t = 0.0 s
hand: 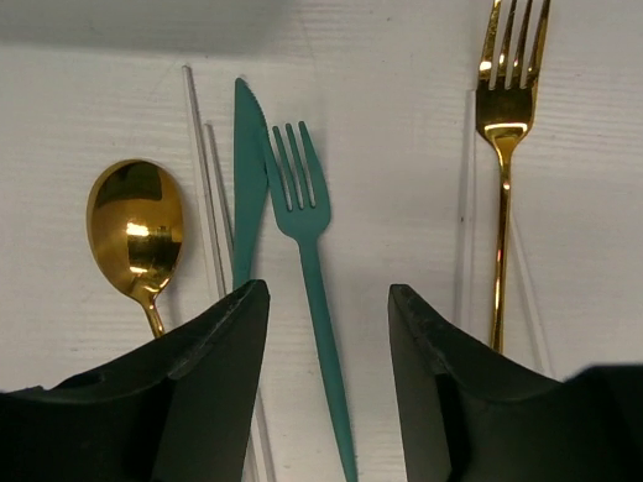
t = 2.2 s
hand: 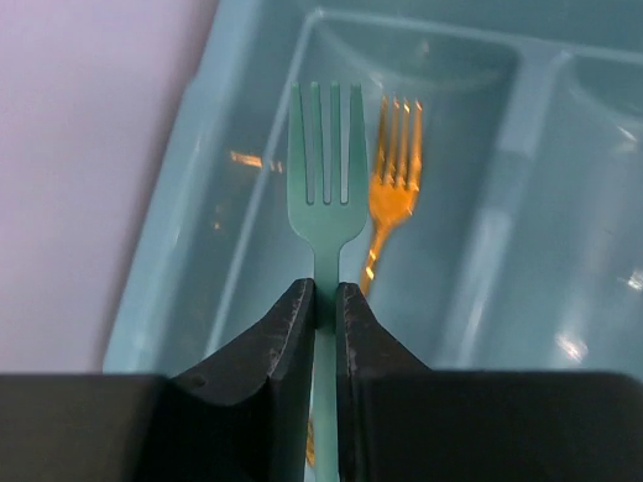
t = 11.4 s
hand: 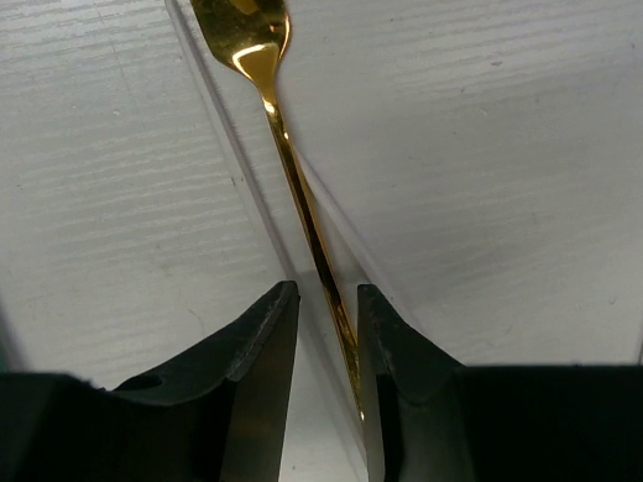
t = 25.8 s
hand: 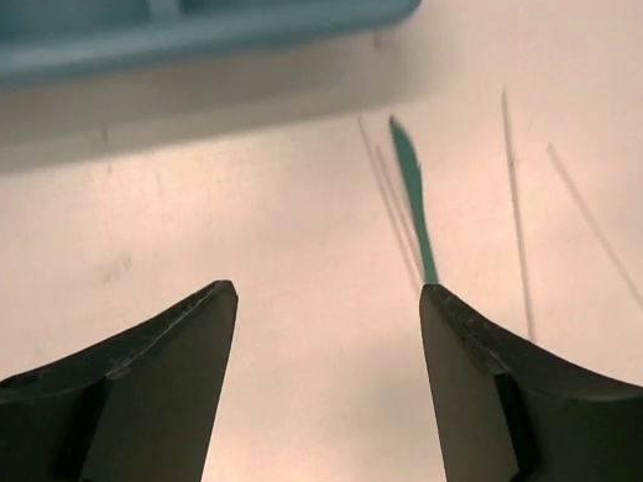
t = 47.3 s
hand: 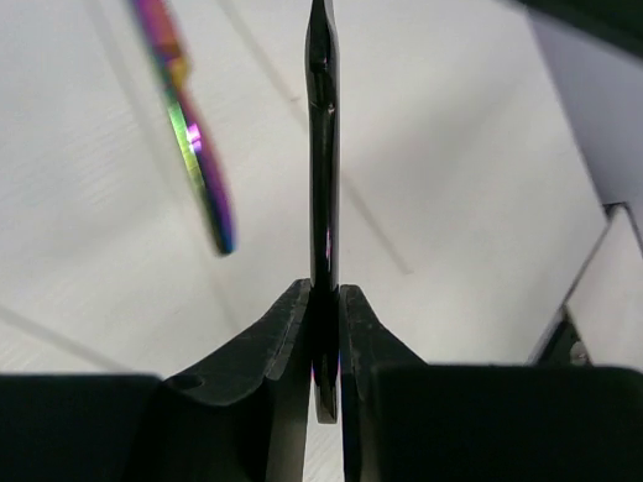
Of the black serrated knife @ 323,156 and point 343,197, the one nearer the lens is the black serrated knife @ 323,156.
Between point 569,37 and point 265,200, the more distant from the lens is point 569,37.
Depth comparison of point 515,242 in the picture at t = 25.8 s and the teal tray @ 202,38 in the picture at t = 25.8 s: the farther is point 515,242 in the picture at t = 25.8 s.
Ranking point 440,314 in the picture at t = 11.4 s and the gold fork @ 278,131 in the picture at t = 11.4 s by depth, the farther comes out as point 440,314 in the picture at t = 11.4 s.
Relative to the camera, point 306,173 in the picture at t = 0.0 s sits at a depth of 19.6cm.
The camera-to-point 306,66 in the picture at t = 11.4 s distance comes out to 13.3cm.
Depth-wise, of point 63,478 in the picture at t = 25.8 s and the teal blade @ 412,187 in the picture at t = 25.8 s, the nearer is point 63,478 in the picture at t = 25.8 s.
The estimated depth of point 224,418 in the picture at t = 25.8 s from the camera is 31.1cm.
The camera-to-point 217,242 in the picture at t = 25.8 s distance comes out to 31.4cm.
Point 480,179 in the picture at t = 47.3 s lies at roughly 40.4cm from the camera.
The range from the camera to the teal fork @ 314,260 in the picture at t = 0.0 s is 20.4cm.
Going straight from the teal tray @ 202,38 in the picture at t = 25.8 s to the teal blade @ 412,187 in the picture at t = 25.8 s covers 16.3cm.
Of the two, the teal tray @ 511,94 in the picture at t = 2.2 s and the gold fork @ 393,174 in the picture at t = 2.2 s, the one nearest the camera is the teal tray.
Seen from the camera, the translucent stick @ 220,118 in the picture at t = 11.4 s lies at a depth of 13.8cm.
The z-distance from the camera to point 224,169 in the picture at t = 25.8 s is 31.6cm.
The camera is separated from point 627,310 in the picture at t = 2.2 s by 19.9cm.
